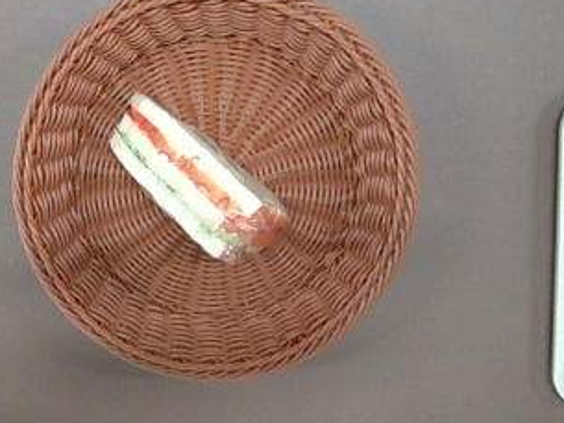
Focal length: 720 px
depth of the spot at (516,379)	0.625 m
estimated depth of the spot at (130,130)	0.503 m
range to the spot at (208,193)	0.464 m
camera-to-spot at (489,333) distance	0.616 m
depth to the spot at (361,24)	0.568 m
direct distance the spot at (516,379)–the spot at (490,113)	0.222 m
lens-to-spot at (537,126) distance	0.594 m
